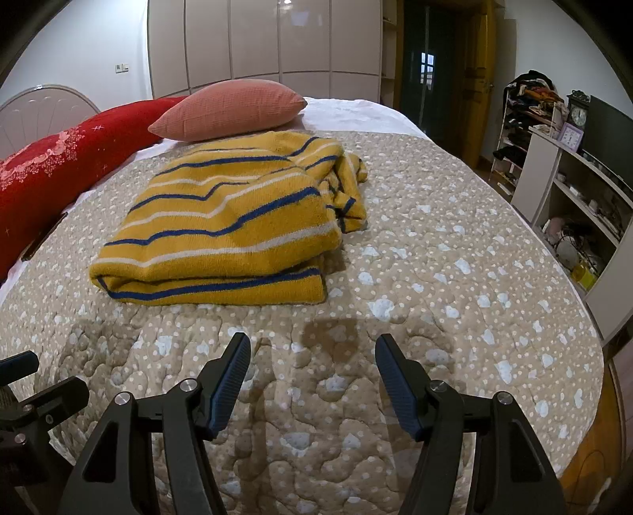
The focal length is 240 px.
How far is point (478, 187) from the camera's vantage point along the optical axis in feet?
1.00

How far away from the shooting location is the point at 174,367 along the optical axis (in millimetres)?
124

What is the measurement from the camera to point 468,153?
1.89 metres

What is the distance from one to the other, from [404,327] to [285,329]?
7.6 cm

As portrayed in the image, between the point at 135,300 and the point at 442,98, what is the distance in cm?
325.8

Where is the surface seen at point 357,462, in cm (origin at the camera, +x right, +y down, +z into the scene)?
(2.3, 9.5, 9.3)

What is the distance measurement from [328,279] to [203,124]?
1.852 feet

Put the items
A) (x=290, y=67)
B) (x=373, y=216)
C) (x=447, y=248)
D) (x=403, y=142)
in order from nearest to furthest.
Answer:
(x=447, y=248) → (x=373, y=216) → (x=403, y=142) → (x=290, y=67)

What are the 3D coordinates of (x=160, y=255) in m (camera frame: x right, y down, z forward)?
(-0.108, -0.012, 0.149)

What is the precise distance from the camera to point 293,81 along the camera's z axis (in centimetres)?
154.8

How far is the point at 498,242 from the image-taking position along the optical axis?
8.22 inches

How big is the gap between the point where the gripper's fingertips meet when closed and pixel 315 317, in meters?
0.03

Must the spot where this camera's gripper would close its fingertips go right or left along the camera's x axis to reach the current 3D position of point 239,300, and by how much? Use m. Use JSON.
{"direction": "left", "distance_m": 0.048}

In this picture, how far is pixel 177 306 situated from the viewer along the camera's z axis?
0.15 meters

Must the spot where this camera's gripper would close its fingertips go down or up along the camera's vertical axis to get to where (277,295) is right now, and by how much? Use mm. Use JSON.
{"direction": "up", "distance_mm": 22}

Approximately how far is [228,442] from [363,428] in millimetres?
71

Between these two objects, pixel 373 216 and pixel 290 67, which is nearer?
pixel 373 216

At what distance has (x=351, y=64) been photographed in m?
1.43

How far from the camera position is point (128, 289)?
0.498 ft

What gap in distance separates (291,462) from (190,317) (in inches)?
4.32

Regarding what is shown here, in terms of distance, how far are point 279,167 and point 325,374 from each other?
159 mm

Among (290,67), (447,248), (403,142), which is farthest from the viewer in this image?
(290,67)

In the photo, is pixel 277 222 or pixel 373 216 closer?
pixel 277 222

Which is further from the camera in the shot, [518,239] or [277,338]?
[518,239]

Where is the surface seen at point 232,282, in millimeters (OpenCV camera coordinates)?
(-52, 6, 154)

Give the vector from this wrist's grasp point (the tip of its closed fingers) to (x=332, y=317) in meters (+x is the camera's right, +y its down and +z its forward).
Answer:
(0.012, -0.008, 0.024)

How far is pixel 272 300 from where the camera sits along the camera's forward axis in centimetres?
15.6
